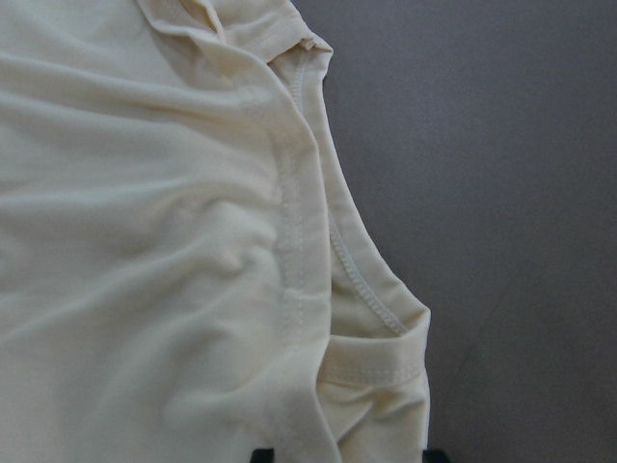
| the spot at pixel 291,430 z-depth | 0.158 meters. |
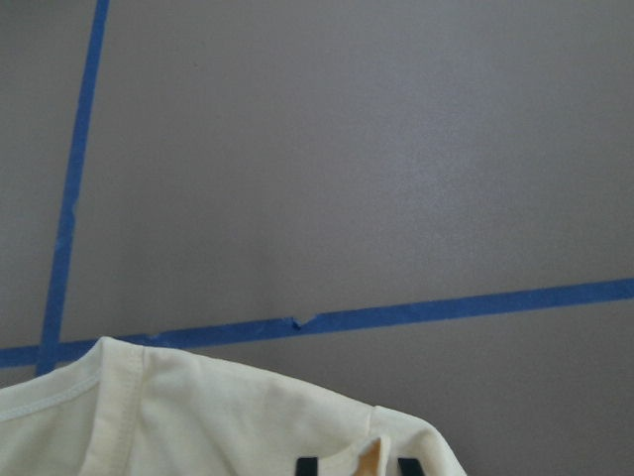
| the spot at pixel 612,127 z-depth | 0.260 meters. |
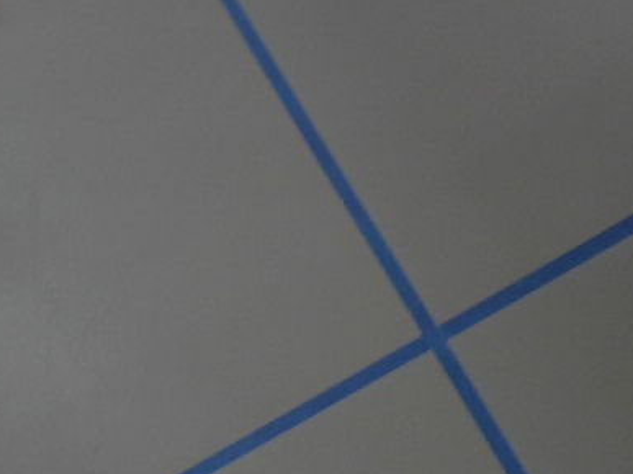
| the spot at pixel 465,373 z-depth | 0.435 meters. |
